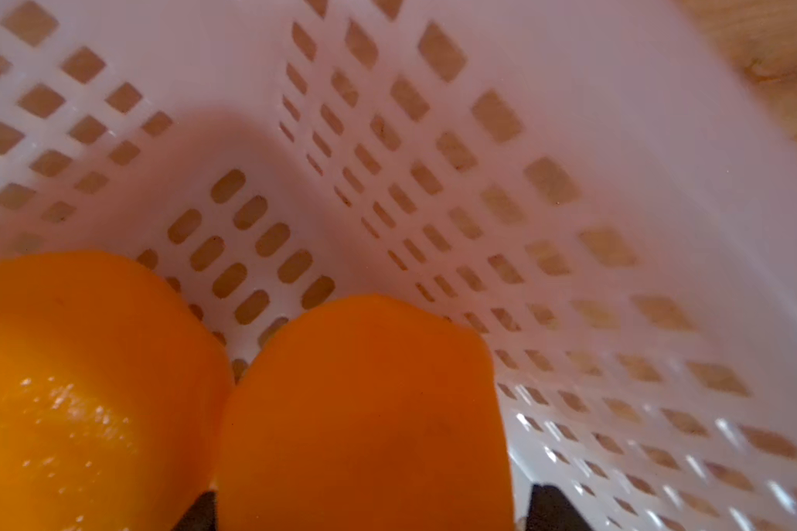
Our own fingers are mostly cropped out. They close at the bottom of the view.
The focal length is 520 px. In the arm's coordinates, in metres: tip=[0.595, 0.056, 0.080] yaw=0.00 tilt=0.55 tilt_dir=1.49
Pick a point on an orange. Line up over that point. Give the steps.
Orange: at (4, 447)
Where the gripper would land: (376, 431)
Gap right in the image ≈ -0.067 m
Gap up in the image ≈ 0.013 m (as if seen from straight overhead; perspective puts the point's pixel below the landing spot)
Image right, in the arm's axes = (cos(yaw), sin(yaw)) = (cos(0.00), sin(0.00)) = (1.000, 0.000)
Image up, in the arm's axes = (-sin(yaw), cos(yaw)) = (0.000, 1.000)
Move = gap right × image right + gap up × image up = -0.067 × (1.000, 0.000) + 0.013 × (0.000, 1.000) = (-0.067, 0.013) m
New position = tip + move = (0.595, 0.056) + (-0.067, 0.013) = (0.528, 0.069) m
Distance to move = √((-0.067)² + 0.013²) = 0.068 m
Already lined up (within 0.02 m)? 0.068 ≥ 0.02, so no
